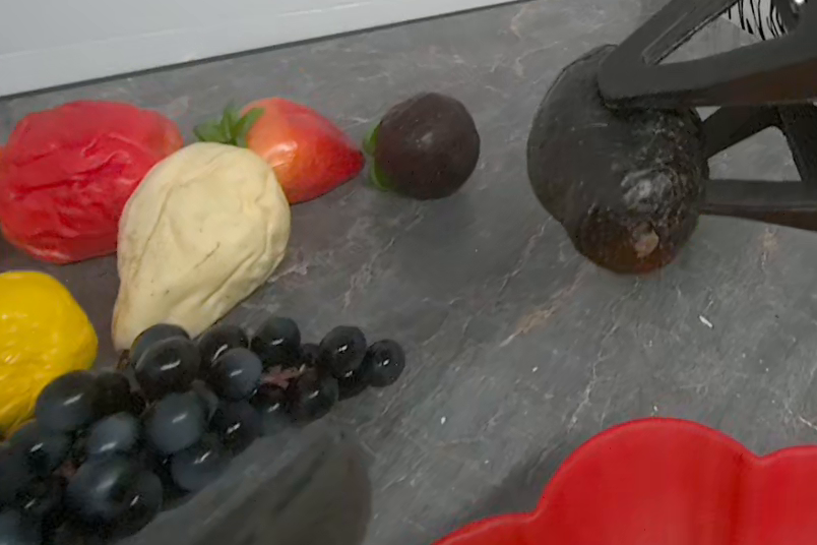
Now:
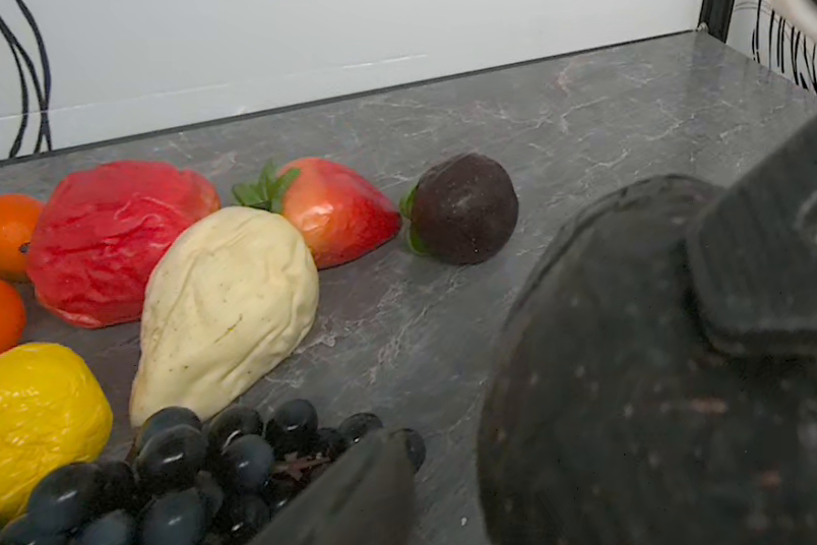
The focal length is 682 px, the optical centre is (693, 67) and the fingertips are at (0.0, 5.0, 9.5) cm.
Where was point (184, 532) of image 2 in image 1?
[187, 429]
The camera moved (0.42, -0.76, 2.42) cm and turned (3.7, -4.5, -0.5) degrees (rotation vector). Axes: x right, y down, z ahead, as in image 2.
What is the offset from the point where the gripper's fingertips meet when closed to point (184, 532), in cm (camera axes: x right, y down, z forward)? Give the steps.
Match in image 1: (187, 429)
Lens distortion: small
Corrected for the turn = (187, 429) rotated by (-3.7, 4.5, 0.5) degrees = (246, 462)
Shift in y = 462 - 532 = -70 px
Pixels from centre = 462 - 67 = 395 px
Depth = (focal length * move down - pixels from centre * move ahead) / shift = (682 * (-0.76) - 395 * 2.42) / (-70) = (-518.32 - 955.9) / (-70) = -1474.22 / (-70) = 21.1 cm
Right of the camera: about -15.8 cm
Down from the camera: about 13.5 cm
From the fingertips = (right, down, depth) - fingertips = (-15.8, 13.5, 21.1) - (0.0, 5.0, 9.5) = (-15.8, 8.5, 11.6) cm
Between the fingers? no
